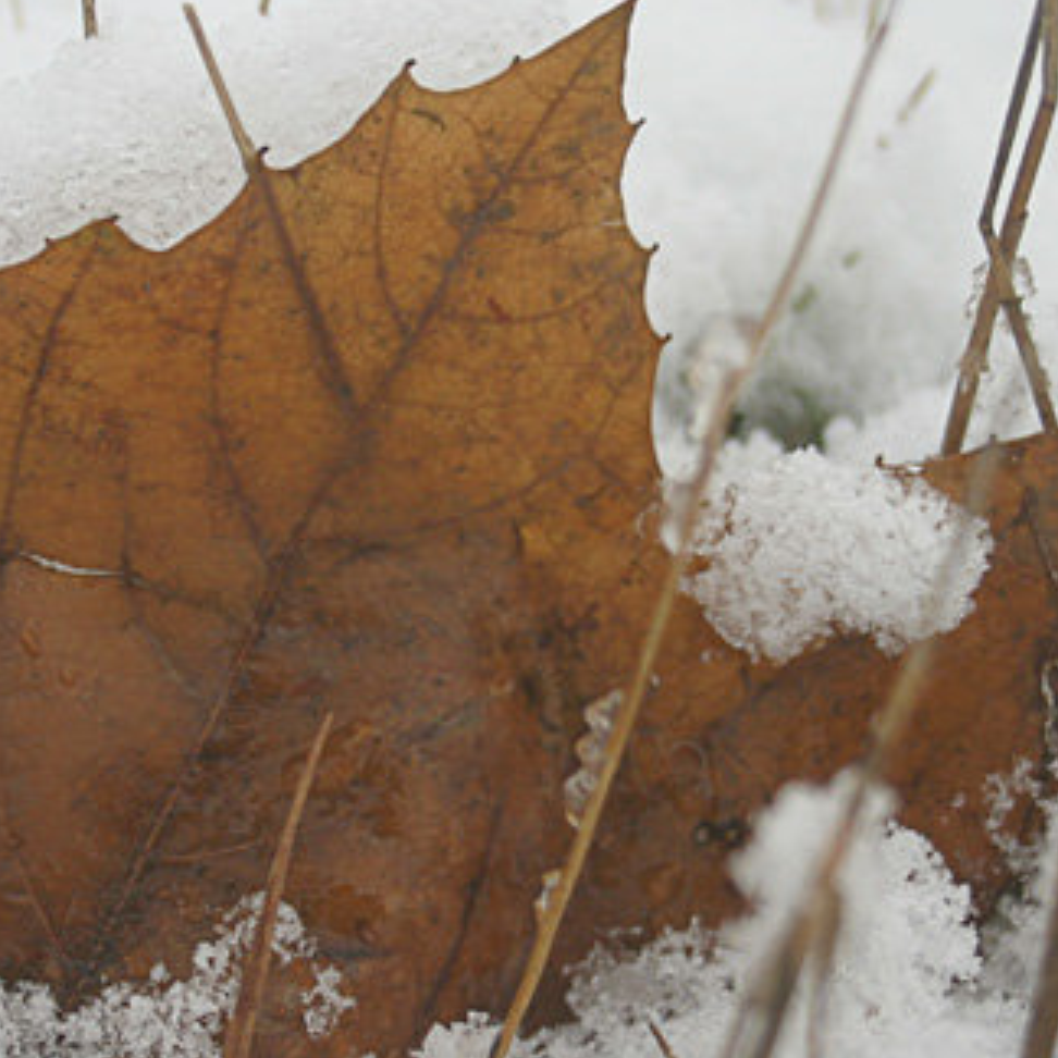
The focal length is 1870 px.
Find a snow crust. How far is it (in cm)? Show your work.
Pixel: (831, 553)
Endpoints: (703, 540), (981, 569)
Size in pixels = sqrt((981 - 703)**2 + (569 - 540)**2) = 280 px
True size ~ 2.9 cm
Depth = focal length * true size / size in pixels = 1870 * 2.9 / 280 = 19.4 cm
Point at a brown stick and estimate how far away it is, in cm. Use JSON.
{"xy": [657, 622], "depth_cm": 15.5}
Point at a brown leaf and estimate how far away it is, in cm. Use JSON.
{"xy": [151, 622], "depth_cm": 18.0}
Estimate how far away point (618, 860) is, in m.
0.19
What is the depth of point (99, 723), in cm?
17.9
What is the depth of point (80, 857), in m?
0.18
